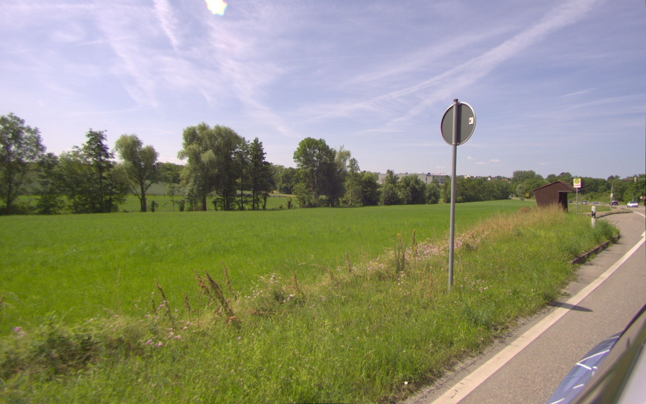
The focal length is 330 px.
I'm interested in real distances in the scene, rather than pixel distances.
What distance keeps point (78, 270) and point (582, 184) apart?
3245 cm

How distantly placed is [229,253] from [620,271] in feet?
34.0

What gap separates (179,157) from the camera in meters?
71.5

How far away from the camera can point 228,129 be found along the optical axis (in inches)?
2907

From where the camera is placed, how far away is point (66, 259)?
34.0 feet

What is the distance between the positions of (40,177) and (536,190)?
73.1 meters

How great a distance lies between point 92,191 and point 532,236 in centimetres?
7004

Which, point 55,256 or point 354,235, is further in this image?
point 354,235

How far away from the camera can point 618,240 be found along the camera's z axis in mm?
11721

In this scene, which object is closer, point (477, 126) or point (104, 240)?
point (477, 126)

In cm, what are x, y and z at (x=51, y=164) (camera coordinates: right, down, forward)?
(-4593, -555, 5735)

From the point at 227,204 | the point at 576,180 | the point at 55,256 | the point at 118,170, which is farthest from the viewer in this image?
the point at 227,204

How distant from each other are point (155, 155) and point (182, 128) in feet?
37.6

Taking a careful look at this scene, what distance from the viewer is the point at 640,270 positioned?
7.12 metres

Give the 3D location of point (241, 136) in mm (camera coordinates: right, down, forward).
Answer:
(-17831, -13639, 76716)

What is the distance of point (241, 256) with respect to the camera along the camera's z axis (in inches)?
423

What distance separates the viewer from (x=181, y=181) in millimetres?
79159

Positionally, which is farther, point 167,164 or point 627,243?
point 167,164

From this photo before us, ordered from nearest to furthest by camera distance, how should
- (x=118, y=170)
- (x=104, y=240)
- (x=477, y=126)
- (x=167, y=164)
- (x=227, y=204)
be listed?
(x=477, y=126) < (x=104, y=240) < (x=118, y=170) < (x=167, y=164) < (x=227, y=204)

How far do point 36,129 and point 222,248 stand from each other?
221 feet

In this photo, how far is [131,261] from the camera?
32.4 feet

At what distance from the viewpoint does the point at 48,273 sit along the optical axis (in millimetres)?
8625

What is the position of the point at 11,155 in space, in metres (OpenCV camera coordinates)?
(-52.47, -7.09, 57.05)
